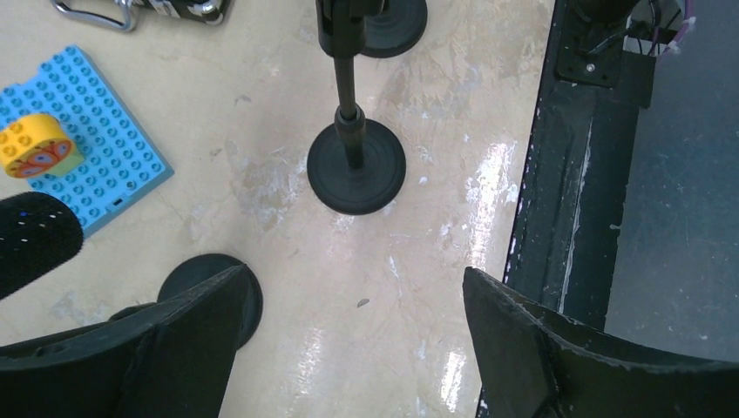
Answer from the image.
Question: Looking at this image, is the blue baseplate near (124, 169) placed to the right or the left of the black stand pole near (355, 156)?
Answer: left

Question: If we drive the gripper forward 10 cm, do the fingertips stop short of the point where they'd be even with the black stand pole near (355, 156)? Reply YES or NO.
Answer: YES

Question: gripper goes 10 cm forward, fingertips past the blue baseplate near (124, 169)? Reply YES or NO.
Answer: NO

